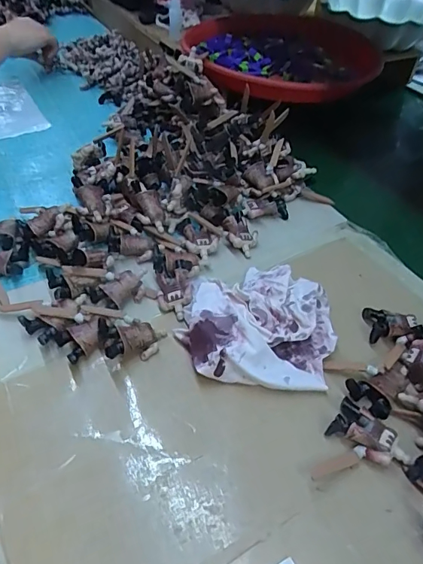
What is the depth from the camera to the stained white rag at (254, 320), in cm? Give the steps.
Edge pixels: (173, 335), (336, 335)
Real size across the line of sight ≈ 14.7 cm
Size in the image = 336 - 173 = 163 px
Focal length ≈ 430 px
Distance = focal length * real size / size in the image = 430 * 14.7 / 163 = 38.8 cm
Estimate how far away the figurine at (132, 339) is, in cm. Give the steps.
Edge pixels: (97, 332), (166, 336)
Real size across the line of sight ≈ 6.0 cm
Size in the image = sqrt((166 - 97)^2 + (336 - 332)^2) = 69 px
Distance = focal length * real size / size in the image = 430 * 6.0 / 69 = 37.4 cm
